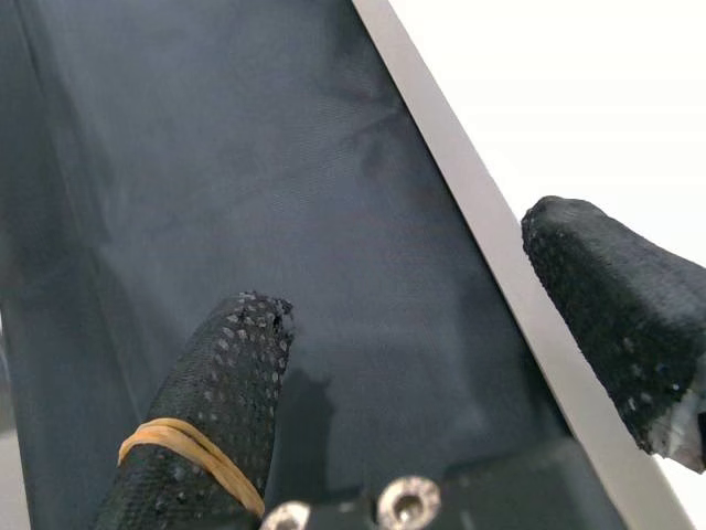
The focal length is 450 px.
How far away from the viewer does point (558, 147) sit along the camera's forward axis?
0.488ft

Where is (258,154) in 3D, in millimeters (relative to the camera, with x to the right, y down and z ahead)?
(-48, -53, 224)

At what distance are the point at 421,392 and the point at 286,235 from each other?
0.090 meters

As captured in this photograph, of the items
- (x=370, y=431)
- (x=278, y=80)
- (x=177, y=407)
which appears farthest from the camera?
(x=278, y=80)

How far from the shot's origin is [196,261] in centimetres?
20.5

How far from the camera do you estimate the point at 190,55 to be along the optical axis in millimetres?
250

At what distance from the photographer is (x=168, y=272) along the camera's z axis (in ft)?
0.679

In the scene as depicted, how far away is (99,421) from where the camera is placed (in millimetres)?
195

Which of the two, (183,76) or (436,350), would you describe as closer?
(436,350)

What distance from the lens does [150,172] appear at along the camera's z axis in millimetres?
230

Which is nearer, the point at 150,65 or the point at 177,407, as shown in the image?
the point at 177,407

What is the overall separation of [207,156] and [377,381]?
0.144m

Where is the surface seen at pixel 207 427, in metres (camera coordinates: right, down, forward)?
(-0.022, 0.025, 0.066)

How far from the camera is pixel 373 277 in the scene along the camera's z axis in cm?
18.8

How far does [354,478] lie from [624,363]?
0.376ft

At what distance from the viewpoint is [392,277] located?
0.186 m

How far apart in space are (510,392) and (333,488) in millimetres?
71
